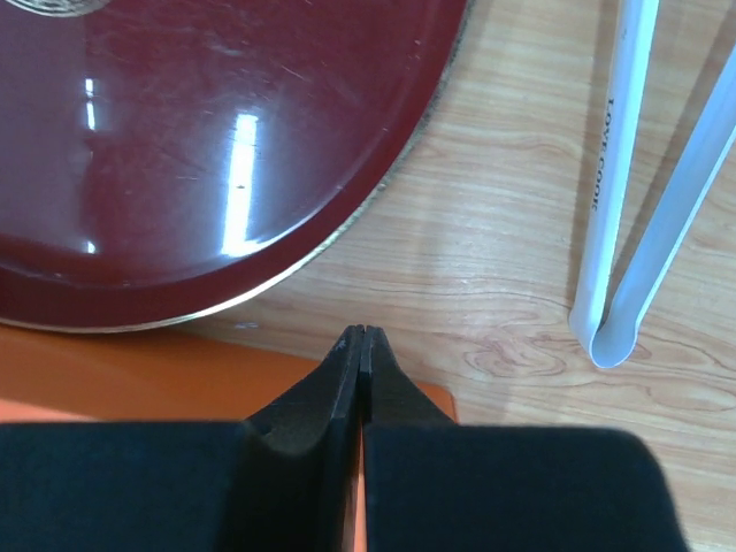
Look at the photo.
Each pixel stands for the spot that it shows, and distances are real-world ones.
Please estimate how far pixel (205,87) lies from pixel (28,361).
12.1 cm

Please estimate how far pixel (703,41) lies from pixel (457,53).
8.9 cm

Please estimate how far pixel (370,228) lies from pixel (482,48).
8.0 cm

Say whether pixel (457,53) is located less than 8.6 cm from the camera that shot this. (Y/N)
N

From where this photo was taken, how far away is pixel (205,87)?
18.7 cm

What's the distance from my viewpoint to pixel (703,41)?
17.3 cm

